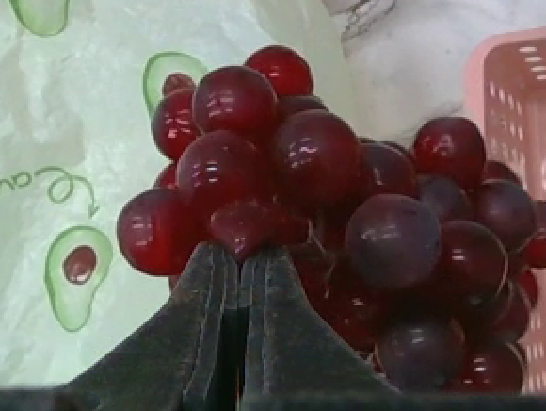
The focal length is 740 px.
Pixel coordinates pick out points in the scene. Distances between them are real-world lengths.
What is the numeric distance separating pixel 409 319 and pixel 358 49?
0.365m

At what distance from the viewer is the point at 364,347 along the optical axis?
5.99 inches

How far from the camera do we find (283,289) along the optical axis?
11.3cm

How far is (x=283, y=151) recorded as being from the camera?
150 millimetres

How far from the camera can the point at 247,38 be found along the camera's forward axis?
1.239 ft

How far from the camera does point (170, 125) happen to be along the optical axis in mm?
171

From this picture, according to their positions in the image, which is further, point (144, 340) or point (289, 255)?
point (289, 255)

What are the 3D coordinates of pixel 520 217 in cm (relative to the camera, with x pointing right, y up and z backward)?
(5.8, -0.3, -17.2)

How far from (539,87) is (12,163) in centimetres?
30.1

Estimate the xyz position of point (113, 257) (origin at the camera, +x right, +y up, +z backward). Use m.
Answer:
(-0.087, -0.028, -0.408)

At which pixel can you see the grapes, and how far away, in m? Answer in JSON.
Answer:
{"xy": [332, 212], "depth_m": 0.155}

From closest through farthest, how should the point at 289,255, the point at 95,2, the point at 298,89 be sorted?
the point at 289,255, the point at 298,89, the point at 95,2

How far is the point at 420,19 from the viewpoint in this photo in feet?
1.548

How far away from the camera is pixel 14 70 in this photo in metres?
0.420

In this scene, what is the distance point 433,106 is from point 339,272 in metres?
0.330

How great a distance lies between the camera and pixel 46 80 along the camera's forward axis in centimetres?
42.1

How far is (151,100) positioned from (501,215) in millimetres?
270

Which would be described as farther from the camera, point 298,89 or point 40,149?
point 40,149
